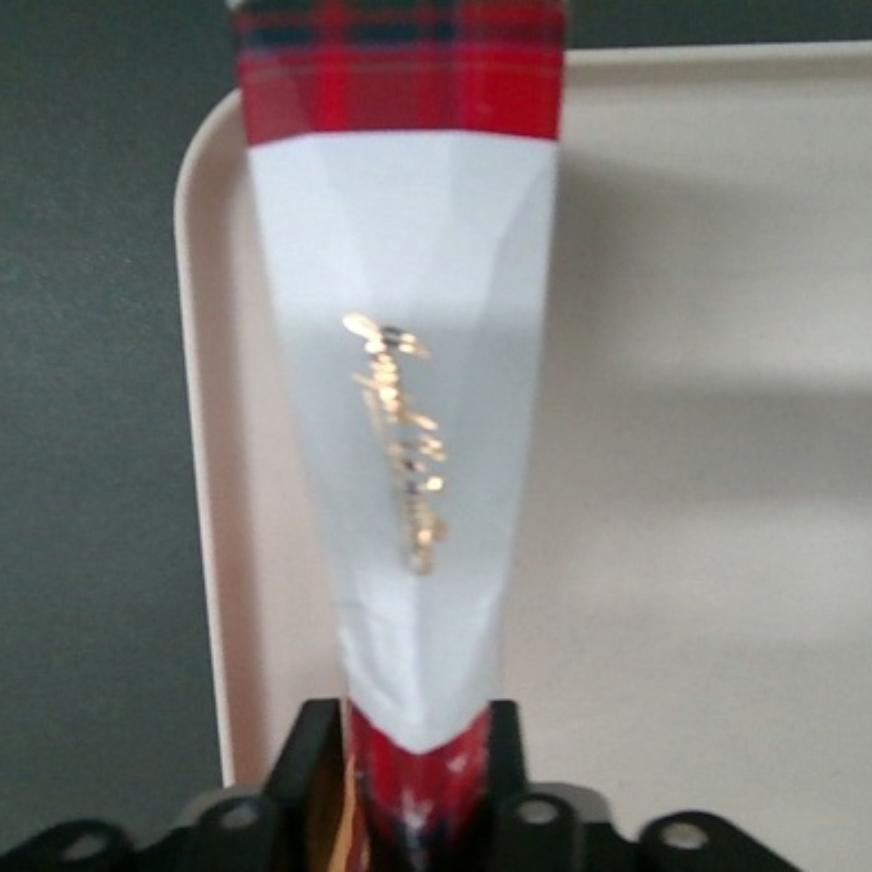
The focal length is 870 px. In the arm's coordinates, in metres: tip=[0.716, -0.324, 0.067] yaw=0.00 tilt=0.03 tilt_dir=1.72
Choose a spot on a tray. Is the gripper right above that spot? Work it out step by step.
Tray: at (841, 601)
Where the gripper would land: (400, 739)
Gap right in the image ≈ 0.110 m
Gap up in the image ≈ 0.007 m
Image right, in the arm's axes = (cos(yaw), sin(yaw)) = (cos(0.00), sin(0.00)) = (1.000, 0.000)
Image up, in the arm's axes = (-sin(yaw), cos(yaw)) = (0.000, 1.000)
Move = gap right × image right + gap up × image up = 0.110 × (1.000, 0.000) + 0.007 × (0.000, 1.000) = (0.110, 0.007) m
New position = tip + move = (0.716, -0.324) + (0.110, 0.007) = (0.826, -0.317) m
Length of the move = √(0.110² + 0.007²) = 0.110 m
Lined up (within 0.02 m)? 0.110 ≥ 0.02, so no
